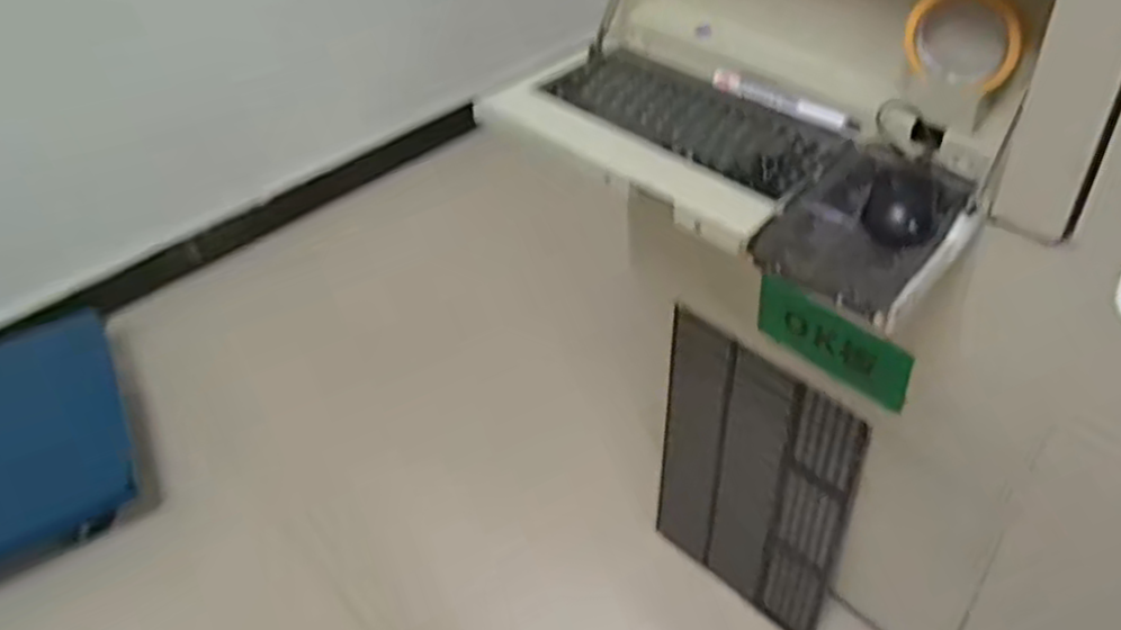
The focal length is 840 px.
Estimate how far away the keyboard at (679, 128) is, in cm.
79.6
